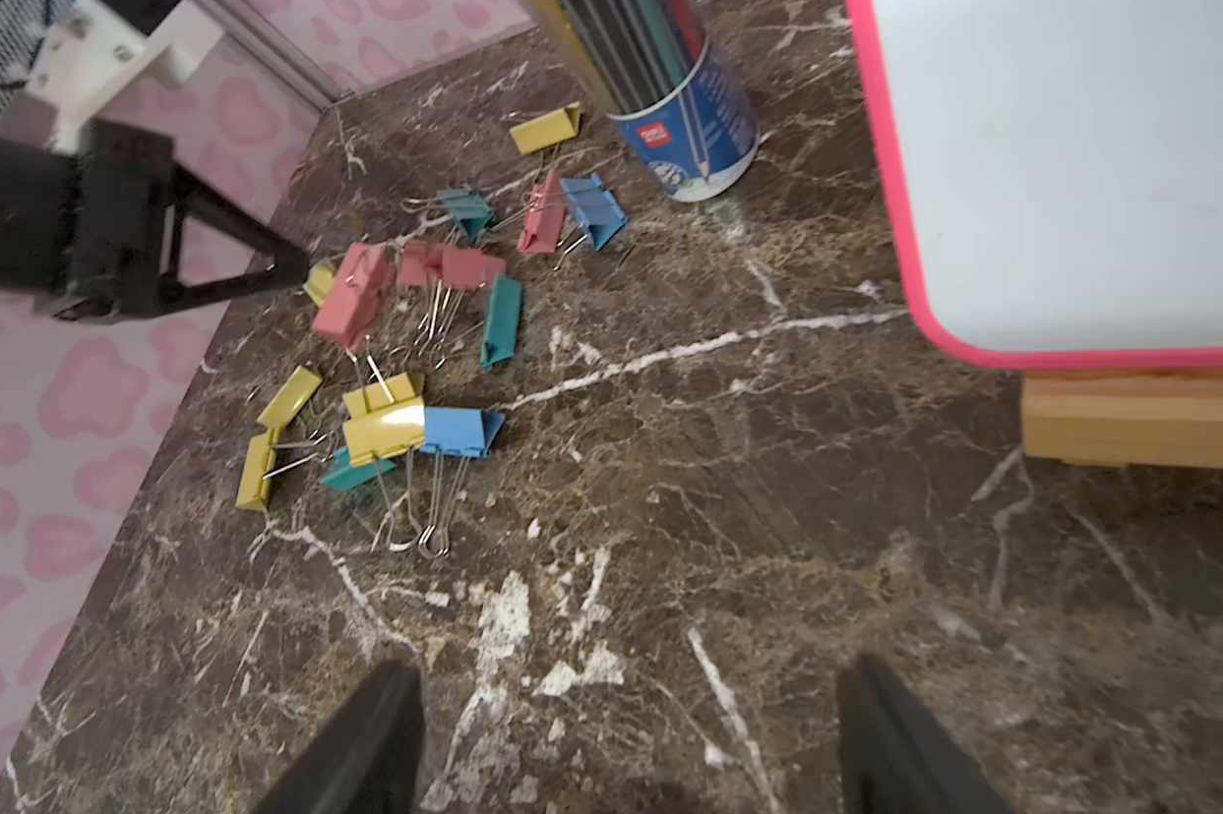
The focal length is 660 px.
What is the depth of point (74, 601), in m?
0.603
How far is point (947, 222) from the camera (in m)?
0.185
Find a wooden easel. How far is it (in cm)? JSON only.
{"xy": [1192, 407], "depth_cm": 16.9}
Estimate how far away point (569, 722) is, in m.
0.286
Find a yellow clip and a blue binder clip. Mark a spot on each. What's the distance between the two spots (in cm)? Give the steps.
Yellow clip: at (300, 386), depth ≈ 50.2 cm
Blue binder clip: at (588, 199), depth ≈ 40.8 cm
Gap across the image ≈ 25.2 cm
Depth gap = 50.2 - 40.8 = 9.4 cm
Total distance = sqrt(gap across the image^2 + depth gap^2) = sqrt(25.2^2 + 9.4^2) = 26.9 cm
